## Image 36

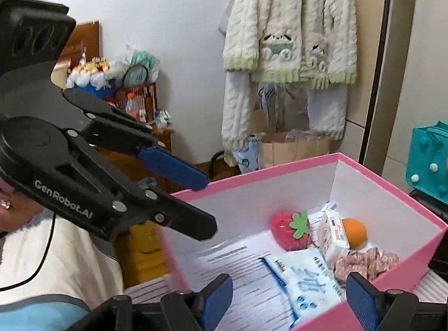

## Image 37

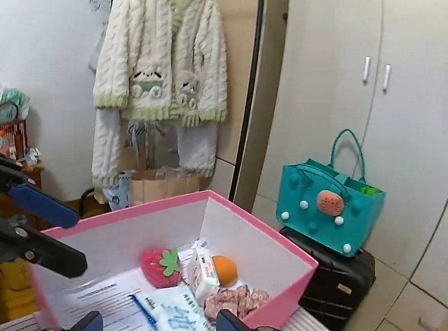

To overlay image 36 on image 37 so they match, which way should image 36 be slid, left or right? Left
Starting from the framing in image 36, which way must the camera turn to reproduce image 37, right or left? Right
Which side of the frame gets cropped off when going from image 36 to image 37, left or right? Left
